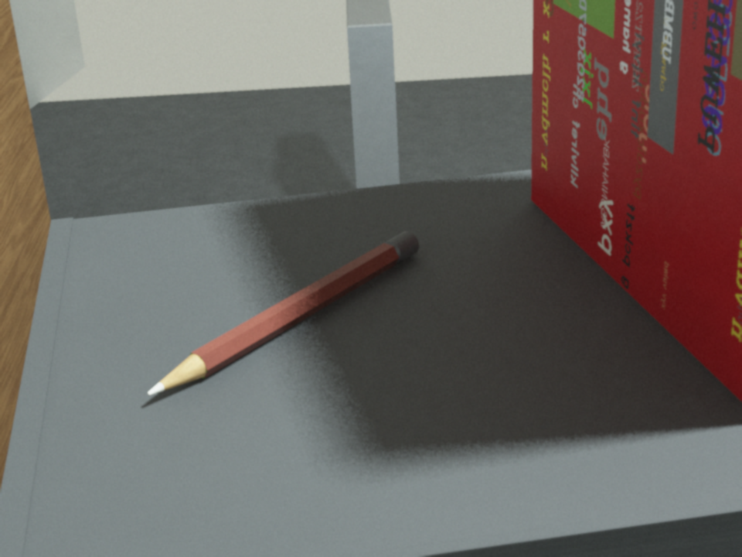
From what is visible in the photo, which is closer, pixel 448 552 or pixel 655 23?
pixel 448 552

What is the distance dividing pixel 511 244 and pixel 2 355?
2.274m

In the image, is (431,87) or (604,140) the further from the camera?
(431,87)

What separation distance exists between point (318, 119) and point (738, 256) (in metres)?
4.435

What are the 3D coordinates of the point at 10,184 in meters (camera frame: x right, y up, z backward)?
(-0.783, 0.204, -2.682)

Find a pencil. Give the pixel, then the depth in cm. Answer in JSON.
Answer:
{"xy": [290, 312], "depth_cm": 39.0}

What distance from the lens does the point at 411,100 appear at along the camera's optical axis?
4.848 metres

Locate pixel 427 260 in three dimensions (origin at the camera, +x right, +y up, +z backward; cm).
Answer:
(2.0, 0.6, -43.2)

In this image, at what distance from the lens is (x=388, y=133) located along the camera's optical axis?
313.1 cm

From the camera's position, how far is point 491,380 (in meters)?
0.361

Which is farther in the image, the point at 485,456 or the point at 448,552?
the point at 485,456

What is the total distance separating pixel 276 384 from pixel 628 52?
0.477 ft

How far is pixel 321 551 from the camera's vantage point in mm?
297

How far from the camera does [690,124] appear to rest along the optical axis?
344mm

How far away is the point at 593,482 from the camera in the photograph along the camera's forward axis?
0.315 m

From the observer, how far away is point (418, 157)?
4.320m

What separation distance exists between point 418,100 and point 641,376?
4545mm

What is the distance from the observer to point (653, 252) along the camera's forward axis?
0.379m
